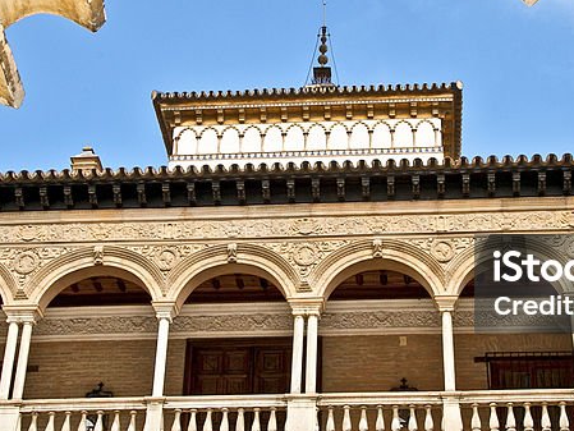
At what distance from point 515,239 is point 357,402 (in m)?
2.81

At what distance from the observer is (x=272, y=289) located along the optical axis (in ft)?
51.3

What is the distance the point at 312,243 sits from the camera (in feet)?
45.9

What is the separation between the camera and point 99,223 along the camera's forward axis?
570 inches

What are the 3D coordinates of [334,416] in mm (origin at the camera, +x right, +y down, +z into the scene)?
(512, 2142, 13137)

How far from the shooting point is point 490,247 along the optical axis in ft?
45.6

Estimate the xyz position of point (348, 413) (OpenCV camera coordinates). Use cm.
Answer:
(62, 198, 1227)

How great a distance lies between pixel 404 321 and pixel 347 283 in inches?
34.7

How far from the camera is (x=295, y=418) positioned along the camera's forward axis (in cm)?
1250

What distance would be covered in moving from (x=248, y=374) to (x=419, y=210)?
2914 millimetres

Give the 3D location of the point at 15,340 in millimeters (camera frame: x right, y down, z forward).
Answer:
(-3006, 1384, 13779)

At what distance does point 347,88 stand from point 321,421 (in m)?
8.96

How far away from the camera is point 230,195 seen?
1441 cm

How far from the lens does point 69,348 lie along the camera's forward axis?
50.4ft

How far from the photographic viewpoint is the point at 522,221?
549 inches

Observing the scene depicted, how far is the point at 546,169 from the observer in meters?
13.9

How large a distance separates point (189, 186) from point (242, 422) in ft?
10.6

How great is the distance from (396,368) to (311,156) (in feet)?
20.3
